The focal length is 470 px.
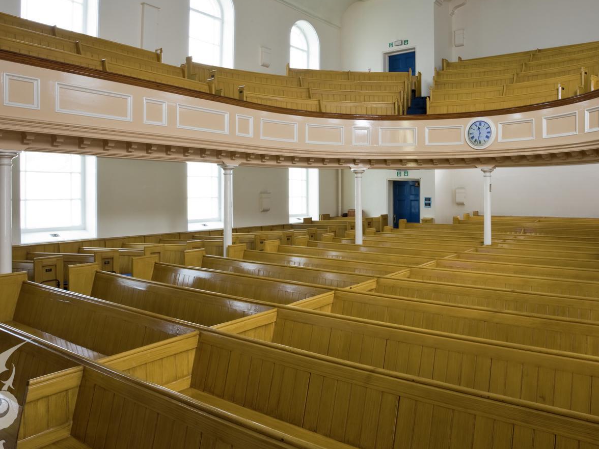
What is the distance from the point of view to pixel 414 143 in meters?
9.42

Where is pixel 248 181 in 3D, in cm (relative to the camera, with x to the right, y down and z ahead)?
(-141, -128, 1400)

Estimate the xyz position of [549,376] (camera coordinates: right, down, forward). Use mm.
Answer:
(1614, 982, 2889)

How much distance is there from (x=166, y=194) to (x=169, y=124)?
4.79m

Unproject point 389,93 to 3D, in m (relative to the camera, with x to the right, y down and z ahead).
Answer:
(2.36, -3.43, 11.82)

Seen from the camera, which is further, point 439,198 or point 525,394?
point 439,198

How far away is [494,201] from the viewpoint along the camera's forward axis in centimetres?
1390

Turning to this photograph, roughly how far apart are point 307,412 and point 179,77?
8.25 m

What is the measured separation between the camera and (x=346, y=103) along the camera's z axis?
1111 cm

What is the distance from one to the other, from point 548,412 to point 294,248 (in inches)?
261

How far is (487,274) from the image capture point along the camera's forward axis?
543 centimetres

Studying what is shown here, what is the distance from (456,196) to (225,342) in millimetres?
12402

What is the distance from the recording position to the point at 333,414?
115 inches

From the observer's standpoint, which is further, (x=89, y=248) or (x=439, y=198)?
(x=439, y=198)

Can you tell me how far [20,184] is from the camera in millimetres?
9926

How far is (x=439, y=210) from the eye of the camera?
1478 cm

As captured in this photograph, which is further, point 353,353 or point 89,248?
point 89,248

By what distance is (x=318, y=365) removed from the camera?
304 cm

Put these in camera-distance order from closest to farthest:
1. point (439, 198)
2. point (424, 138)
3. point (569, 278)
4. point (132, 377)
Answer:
1. point (132, 377)
2. point (569, 278)
3. point (424, 138)
4. point (439, 198)

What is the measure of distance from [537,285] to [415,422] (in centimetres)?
330

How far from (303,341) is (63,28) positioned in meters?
9.40

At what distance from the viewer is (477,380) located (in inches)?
124

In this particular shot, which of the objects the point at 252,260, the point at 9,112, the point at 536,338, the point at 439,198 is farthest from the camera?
the point at 439,198
